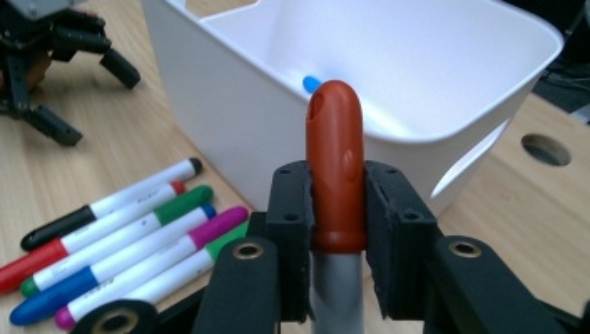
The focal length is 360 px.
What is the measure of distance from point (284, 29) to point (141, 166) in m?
0.20

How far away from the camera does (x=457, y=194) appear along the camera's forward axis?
0.29 meters

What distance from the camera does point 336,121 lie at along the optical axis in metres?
0.10

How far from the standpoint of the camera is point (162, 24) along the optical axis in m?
0.23

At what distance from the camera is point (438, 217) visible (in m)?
0.30

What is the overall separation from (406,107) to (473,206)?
107 millimetres

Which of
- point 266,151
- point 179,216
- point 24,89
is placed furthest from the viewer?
point 24,89

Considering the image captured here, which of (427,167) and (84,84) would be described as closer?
(427,167)

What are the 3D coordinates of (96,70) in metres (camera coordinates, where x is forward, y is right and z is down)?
(0.412, -0.223, -0.108)

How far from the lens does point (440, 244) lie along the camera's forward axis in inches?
2.79

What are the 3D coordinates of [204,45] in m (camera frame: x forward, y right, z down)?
(0.202, -0.050, -0.067)

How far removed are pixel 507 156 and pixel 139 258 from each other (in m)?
0.34

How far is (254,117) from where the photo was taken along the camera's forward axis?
20.0cm

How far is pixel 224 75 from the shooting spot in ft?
0.66

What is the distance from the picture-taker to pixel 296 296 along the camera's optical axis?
0.252 feet

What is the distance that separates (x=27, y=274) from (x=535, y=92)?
1.94 metres

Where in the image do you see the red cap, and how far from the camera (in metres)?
(335, 147), 0.100 metres

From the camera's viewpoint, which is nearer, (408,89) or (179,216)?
(179,216)
